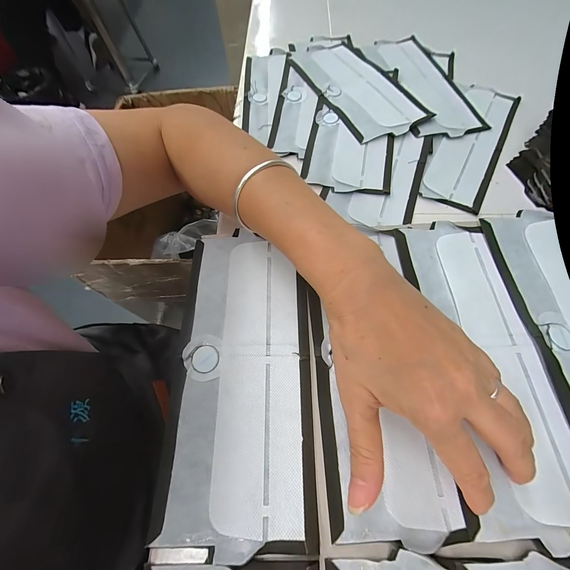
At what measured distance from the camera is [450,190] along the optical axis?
0.31m

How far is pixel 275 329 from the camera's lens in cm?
23.0

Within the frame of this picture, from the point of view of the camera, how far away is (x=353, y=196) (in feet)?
1.04

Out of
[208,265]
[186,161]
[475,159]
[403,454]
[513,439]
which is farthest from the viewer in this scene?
[475,159]

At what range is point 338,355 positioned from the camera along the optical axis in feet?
0.56

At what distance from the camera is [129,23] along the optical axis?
1426 millimetres

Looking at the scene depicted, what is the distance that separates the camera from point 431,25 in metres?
1.04

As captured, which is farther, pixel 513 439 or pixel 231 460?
pixel 231 460

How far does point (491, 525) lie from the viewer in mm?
171

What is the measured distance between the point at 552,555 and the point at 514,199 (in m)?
0.32

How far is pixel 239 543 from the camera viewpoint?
170 millimetres

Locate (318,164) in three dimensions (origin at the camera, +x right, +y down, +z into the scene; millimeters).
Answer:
(42, -151, 335)

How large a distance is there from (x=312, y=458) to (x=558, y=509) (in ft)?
0.52

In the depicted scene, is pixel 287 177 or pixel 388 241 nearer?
pixel 287 177

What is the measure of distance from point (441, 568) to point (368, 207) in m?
0.30

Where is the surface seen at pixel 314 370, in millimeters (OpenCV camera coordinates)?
(23, 69, 215)

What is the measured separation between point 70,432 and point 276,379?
158 millimetres

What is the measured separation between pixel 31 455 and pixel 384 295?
0.24 meters

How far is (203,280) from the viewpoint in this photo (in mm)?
246

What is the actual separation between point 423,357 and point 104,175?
0.25 meters

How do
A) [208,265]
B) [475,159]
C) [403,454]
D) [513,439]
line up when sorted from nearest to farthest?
1. [513,439]
2. [403,454]
3. [208,265]
4. [475,159]

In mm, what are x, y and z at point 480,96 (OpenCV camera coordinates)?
(276, -266, 380)
